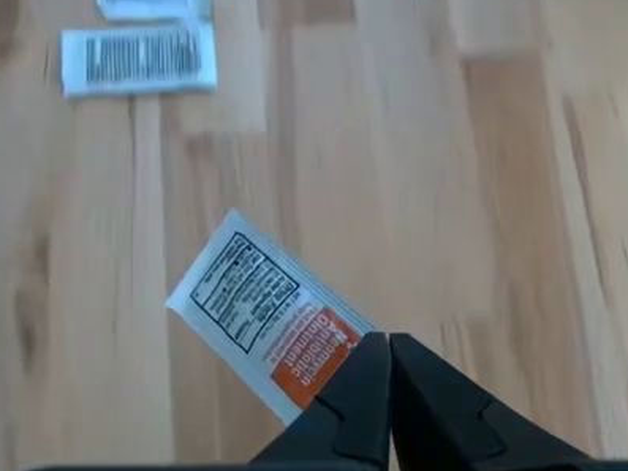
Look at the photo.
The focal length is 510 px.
> Estimate depth: the barcoded packet seen at x=143, y=59. Measure in centimetres. Digits only.
22.0
> What length does the barcoded packet seen at x=143, y=59 have? Measure in centimetres. Digits only.
6.4
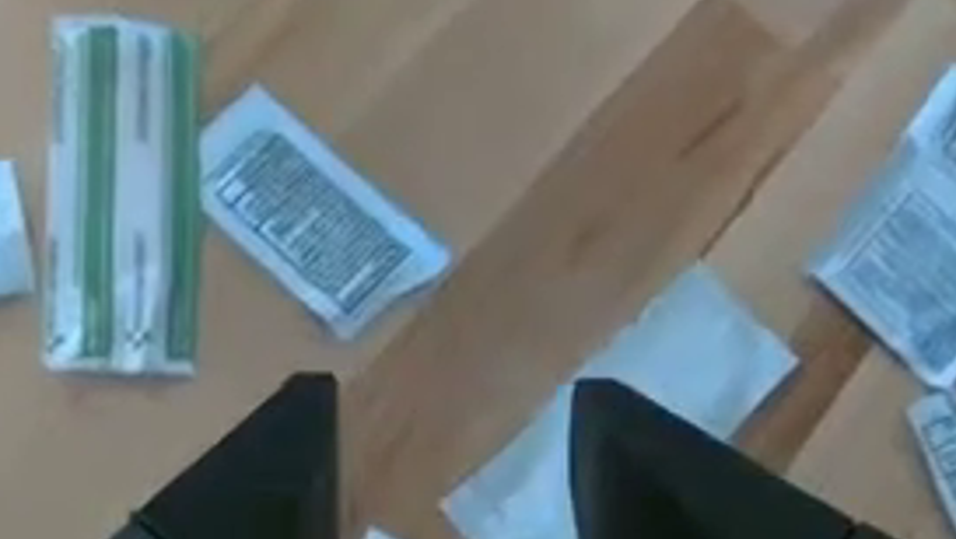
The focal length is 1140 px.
> Estimate depth: the green-printed strip wrapper. Measure in centimetres. Digits only.
27.7
